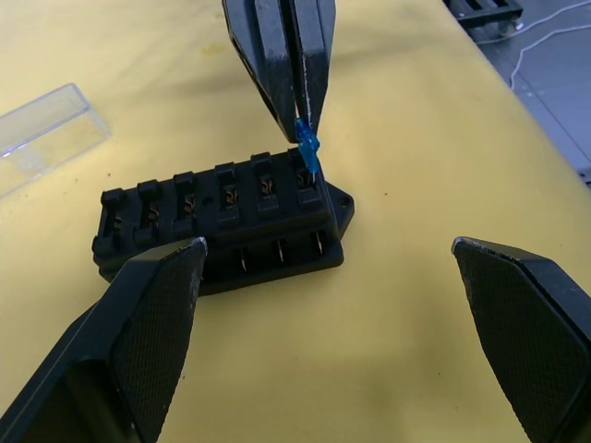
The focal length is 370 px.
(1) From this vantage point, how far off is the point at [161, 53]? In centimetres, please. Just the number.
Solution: 24.9
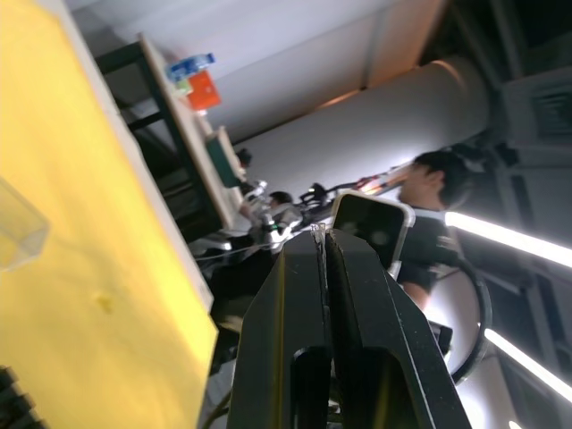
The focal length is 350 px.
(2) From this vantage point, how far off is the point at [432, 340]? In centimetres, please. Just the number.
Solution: 6.2
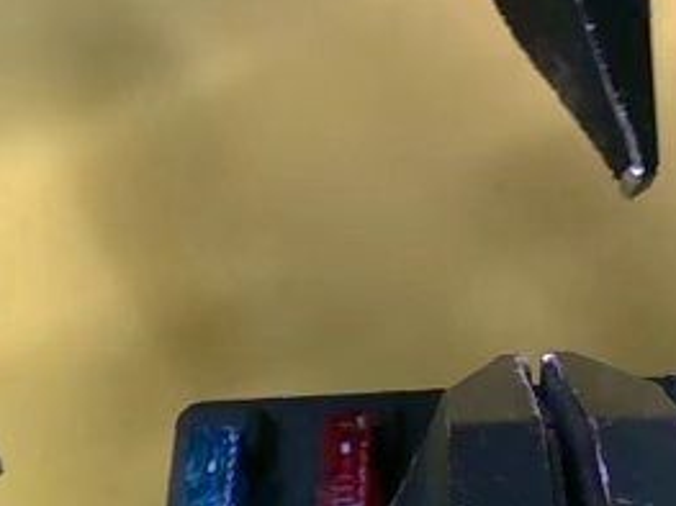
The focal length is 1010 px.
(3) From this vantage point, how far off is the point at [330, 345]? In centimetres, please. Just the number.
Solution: 14.9
